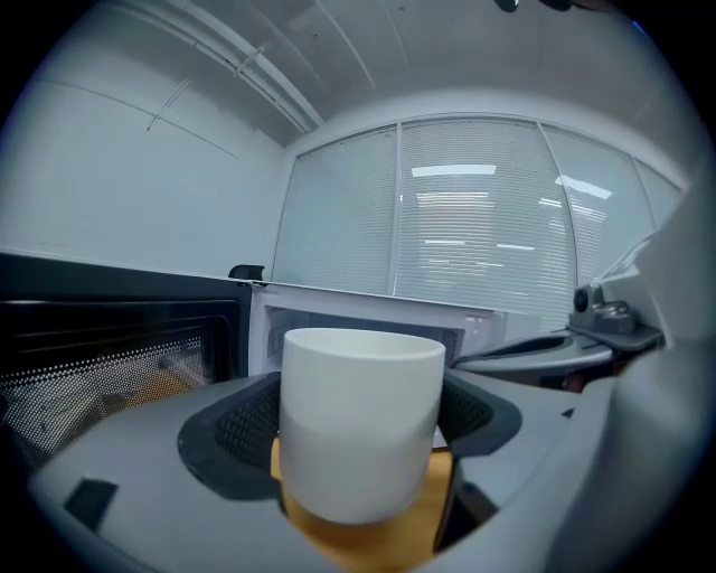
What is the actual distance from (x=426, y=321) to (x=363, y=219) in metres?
1.082

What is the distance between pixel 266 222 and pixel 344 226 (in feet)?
3.445

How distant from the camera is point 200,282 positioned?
12.2 centimetres

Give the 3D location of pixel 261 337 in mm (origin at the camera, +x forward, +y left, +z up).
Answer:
(217, 139, -72)

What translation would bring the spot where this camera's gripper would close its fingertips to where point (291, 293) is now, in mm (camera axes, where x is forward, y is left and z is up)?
(106, 97, 45)

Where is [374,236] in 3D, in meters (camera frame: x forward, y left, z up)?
(1.109, -0.108, 0.344)

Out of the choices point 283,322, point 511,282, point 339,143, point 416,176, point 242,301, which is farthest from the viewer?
point 339,143

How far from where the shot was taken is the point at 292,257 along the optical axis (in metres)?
1.449

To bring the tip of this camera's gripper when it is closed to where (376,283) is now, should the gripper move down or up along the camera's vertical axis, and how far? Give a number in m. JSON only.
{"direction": "up", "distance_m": 0.078}

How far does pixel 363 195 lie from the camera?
117.2 centimetres

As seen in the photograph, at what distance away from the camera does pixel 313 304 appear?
0.215 m

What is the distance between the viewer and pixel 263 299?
0.708 feet

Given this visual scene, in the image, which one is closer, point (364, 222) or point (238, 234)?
point (364, 222)

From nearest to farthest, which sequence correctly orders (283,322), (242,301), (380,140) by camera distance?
(242,301) < (283,322) < (380,140)

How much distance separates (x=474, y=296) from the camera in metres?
0.822

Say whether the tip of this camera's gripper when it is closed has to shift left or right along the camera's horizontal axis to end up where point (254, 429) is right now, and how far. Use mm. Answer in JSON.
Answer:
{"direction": "left", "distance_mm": 50}

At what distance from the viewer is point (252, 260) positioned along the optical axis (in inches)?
62.08

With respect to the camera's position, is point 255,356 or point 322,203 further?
point 322,203

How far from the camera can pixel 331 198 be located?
51.40 inches

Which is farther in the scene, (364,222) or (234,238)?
(234,238)

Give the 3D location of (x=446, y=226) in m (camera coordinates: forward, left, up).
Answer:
(0.909, -0.530, 0.364)

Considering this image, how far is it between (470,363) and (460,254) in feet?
3.112

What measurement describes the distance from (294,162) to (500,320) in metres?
2.224

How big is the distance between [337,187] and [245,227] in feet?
3.320

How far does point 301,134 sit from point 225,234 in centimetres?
153.7

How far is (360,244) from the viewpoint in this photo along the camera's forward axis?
1.151 metres

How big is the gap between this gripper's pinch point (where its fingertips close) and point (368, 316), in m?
0.106
